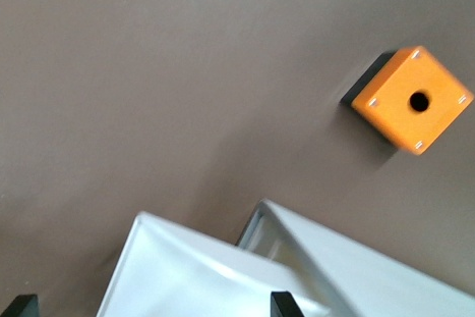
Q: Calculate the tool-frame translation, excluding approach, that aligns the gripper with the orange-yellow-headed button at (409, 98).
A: Right by 23.3 centimetres, up by 9.0 centimetres.
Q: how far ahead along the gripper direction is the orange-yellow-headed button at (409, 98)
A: About 22.1 centimetres.
